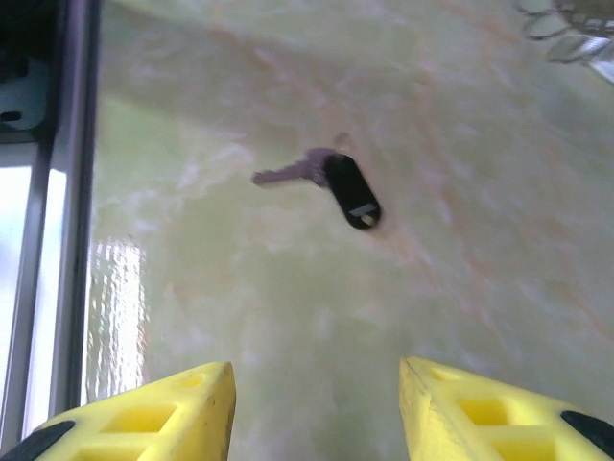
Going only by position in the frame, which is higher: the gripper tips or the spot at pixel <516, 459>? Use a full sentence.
The gripper tips are higher in the frame.
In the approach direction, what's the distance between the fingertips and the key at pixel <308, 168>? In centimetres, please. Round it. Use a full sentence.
Projected onto the approach axis, the distance from the fingertips to the key at pixel <308, 168> comes to 14 cm.
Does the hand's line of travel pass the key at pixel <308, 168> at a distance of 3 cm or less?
Yes
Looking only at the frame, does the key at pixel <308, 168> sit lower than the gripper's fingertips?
No.
